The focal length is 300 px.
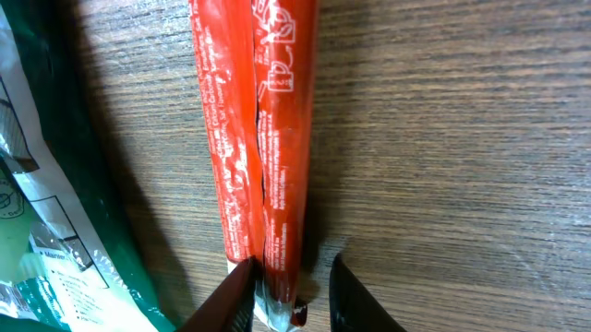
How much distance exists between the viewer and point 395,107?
2.61 inches

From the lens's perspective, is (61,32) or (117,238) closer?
(61,32)

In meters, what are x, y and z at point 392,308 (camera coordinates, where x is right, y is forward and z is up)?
(0.033, 0.096, -0.047)

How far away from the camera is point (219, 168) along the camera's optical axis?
79 mm

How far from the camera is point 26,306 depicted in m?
0.14

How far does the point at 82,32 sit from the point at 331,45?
0.07m

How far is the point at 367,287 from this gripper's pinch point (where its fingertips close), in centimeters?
2.5

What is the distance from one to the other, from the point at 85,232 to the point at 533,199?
122 mm

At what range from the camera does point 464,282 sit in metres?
0.08

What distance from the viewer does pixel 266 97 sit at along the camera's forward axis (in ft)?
0.20

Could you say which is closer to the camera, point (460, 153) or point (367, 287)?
point (460, 153)

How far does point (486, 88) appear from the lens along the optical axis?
0.195ft

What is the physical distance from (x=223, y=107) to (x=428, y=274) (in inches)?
2.88

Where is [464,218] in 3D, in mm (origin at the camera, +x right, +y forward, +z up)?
(43, 74, -13)

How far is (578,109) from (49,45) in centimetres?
12.0

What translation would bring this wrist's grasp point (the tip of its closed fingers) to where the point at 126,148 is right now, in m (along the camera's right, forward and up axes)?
(-0.053, 0.000, 0.040)

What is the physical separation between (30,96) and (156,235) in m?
0.06

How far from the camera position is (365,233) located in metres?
0.09

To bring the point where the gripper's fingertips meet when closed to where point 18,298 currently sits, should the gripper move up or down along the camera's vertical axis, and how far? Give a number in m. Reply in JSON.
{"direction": "down", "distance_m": 0.029}

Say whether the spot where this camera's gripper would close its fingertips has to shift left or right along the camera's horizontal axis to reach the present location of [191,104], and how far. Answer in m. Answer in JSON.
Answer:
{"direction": "left", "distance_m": 0.027}

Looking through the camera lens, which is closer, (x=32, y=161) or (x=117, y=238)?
(x=32, y=161)

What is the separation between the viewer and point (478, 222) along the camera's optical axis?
0.07 metres

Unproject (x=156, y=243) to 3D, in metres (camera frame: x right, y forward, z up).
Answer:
(-0.053, 0.115, -0.030)

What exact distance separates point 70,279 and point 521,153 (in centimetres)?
16.1

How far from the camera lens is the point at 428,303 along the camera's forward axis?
91 mm
